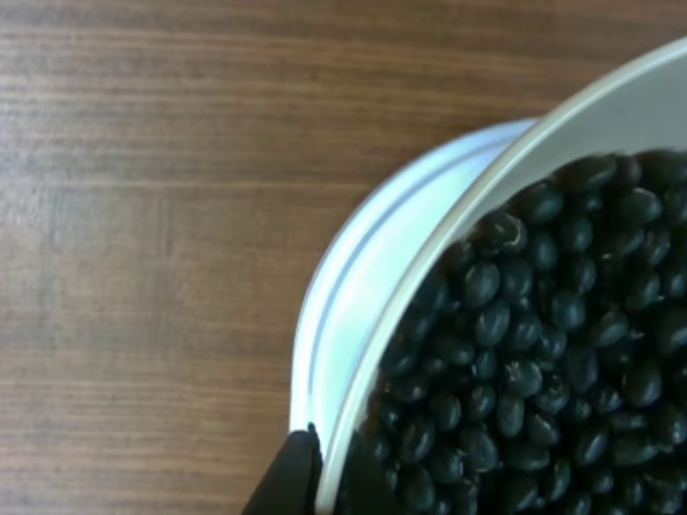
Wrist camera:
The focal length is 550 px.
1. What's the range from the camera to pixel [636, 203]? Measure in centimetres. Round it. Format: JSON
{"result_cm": 11}
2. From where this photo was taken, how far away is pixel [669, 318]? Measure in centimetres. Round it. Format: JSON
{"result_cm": 12}
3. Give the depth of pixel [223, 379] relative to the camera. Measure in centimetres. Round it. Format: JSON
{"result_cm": 18}
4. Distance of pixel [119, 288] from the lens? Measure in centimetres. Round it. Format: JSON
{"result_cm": 17}
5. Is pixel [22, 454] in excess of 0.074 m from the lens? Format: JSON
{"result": true}
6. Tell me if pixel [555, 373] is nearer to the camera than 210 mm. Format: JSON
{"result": true}
